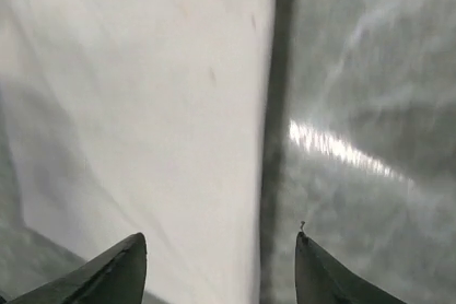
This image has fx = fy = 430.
(1) Would lining up on the cream-white cloth at pixel (129, 49) mean heading right? Reply YES or NO.
Solution: NO
(2) Project the fingertip-to-cream-white cloth at pixel (129, 49) vector onto the approach axis: how long is it in m? Number only.
Solution: 0.140
